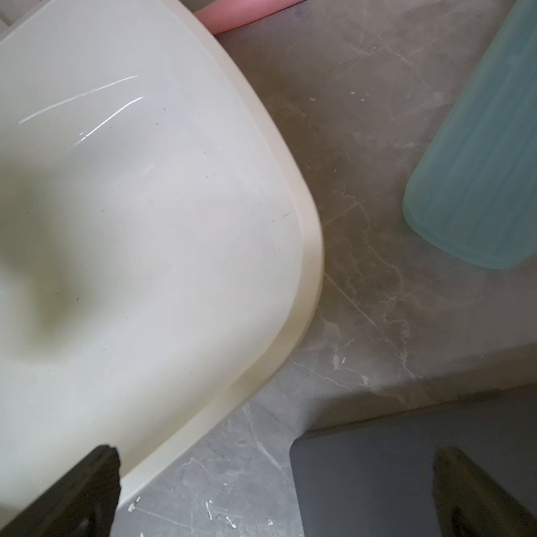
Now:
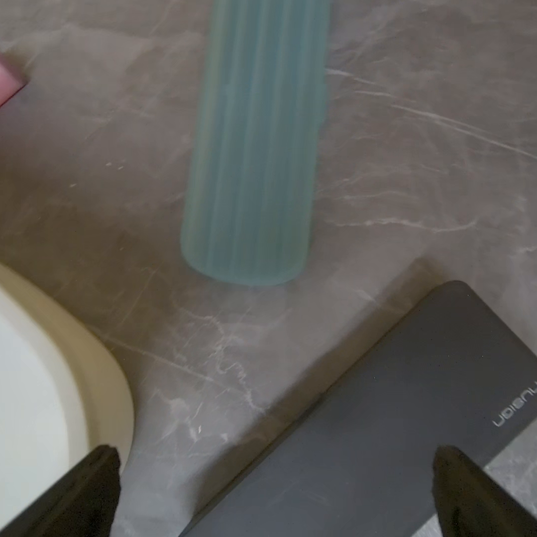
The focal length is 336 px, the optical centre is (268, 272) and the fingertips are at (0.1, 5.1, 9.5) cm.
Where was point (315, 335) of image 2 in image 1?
[500, 335]
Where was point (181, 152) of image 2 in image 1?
[429, 106]
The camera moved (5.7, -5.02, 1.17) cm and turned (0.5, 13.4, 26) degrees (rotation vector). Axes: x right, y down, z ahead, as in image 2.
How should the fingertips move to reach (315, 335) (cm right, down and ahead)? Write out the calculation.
Same point in image 1: (500, 335)
Lens distortion: small
With the camera's turn undone = (500, 335) rotated by (-0.5, -13.4, -26) degrees = (405, 251)
Parallax in x = 405 − 315 = 90 px
Pixels from centre = 405 − 268 = 137 px
Depth = (focal length × move right − pixels from centre × move ahead) / parallax = (336 × 5.7 − 137 × 1.17) / 90 = (1915.2 − 160.29) / 90 = 1754.91 / 90 = 19.5 cm
Right of the camera ≈ 2.7 cm
Down from the camera ≈ 3.4 cm
Offset = (right, down, depth) − fingertips = (2.7, 3.4, 19.5) − (0.1, 5.1, 9.5) = (2.6, -1.7, 10.0) cm
If I closed now, would that point be between the fingertips? no
